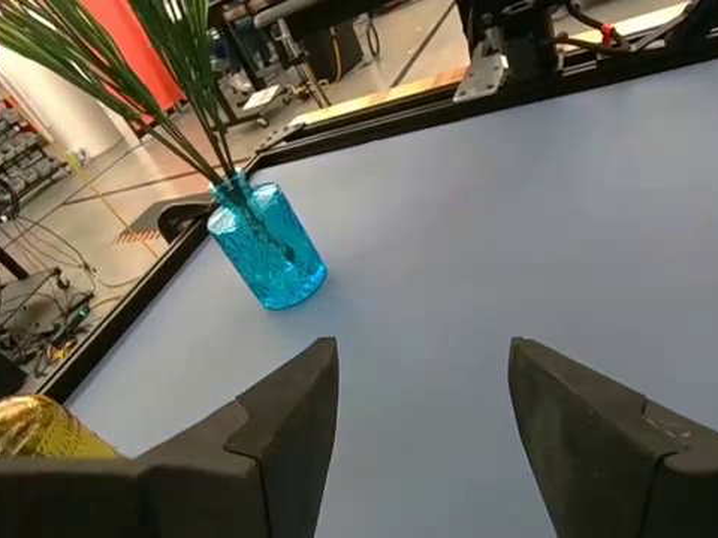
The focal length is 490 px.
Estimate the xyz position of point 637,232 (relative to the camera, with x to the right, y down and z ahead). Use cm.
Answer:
(17.6, -2.3, 29.6)

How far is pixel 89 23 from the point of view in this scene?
0.32 meters

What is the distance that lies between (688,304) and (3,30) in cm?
41.9

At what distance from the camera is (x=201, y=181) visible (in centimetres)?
349.9

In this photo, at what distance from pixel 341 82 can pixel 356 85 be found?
0.23m

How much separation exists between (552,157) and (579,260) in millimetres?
138

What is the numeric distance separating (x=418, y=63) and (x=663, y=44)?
3292 mm

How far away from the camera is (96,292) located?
279.2 centimetres

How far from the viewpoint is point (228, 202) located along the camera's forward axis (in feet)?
1.17

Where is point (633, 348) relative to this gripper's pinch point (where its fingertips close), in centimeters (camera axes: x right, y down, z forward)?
(12.4, 2.0, 12.8)

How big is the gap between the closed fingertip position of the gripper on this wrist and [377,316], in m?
0.23

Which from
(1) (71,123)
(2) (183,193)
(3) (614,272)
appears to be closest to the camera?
(3) (614,272)

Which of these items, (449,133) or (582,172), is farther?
(449,133)

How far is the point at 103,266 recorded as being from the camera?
3036 mm

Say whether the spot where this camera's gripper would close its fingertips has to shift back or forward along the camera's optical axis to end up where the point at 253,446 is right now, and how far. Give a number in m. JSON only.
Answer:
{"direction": "back", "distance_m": 0.047}

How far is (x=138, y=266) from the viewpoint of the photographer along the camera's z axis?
111.34 inches

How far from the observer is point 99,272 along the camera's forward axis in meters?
3.00

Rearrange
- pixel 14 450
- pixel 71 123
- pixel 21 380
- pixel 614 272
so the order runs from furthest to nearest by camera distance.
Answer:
pixel 71 123 > pixel 21 380 > pixel 614 272 > pixel 14 450

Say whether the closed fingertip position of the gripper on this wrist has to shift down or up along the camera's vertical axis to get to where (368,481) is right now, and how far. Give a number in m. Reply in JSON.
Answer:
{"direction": "down", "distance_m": 0.087}

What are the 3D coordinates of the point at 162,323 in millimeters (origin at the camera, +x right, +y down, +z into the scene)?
(-182, 51, 456)

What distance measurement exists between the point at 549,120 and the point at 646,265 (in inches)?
8.94

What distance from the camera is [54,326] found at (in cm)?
263.2

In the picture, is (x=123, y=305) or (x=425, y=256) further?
(x=123, y=305)

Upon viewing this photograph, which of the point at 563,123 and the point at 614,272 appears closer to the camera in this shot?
the point at 614,272

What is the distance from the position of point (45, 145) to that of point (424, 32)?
4100mm

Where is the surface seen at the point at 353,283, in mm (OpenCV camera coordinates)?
(-4, 11, 380)

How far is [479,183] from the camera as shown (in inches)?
16.48
